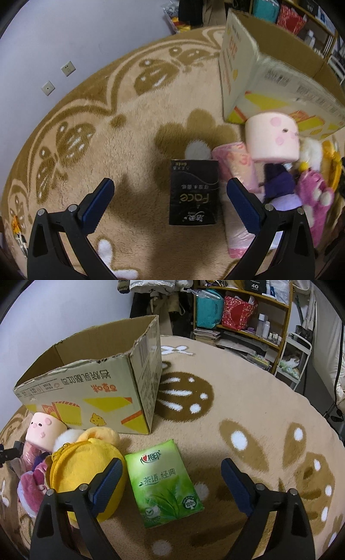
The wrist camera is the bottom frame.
the box at pixel column 97, row 394 or the plush pouch at pixel column 86, row 474 nearer to camera
[A] the plush pouch
[B] the box

[A]

please estimate depth for the point at column 94, row 347
[A] 19 centimeters
[B] 10 centimeters

[A]

How far does the point at column 73, row 420 lie from the point of view of this shot?
[A] 22 centimeters
[B] 10 centimeters
[C] 15 centimeters
[D] 32 centimeters

[C]

Which one is more distant from the lens: the point at column 178, row 370 or the point at column 237, row 500?
[A] the point at column 237, row 500
[B] the point at column 178, row 370

[B]

The point at column 95, row 369 is how far from the camera?
[A] 4 centimeters
[B] 6 centimeters
[C] 8 centimeters
[D] 12 centimeters

[C]

which one closer to camera, the point at column 78, row 383 or the point at column 234, row 425?
[A] the point at column 78, row 383
[B] the point at column 234, row 425

[A]

Let me check the distance from the box at pixel column 97, row 394 to the plush pouch at pixel column 86, row 474.
[A] 15 centimeters
[B] 7 centimeters

[B]

